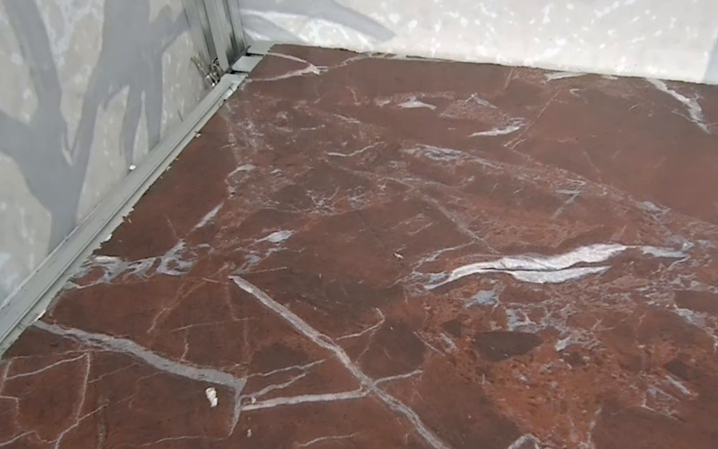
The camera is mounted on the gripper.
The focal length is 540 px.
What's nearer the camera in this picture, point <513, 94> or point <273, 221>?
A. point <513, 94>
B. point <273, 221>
B. point <273, 221>
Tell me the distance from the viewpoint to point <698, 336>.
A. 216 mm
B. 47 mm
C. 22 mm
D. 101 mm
A. 216 mm
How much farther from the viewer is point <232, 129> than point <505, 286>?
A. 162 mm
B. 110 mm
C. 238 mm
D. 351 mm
B. 110 mm
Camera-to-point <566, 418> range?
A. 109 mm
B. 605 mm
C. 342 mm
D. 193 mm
D. 193 mm
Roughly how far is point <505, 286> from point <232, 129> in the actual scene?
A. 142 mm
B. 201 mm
B. 201 mm
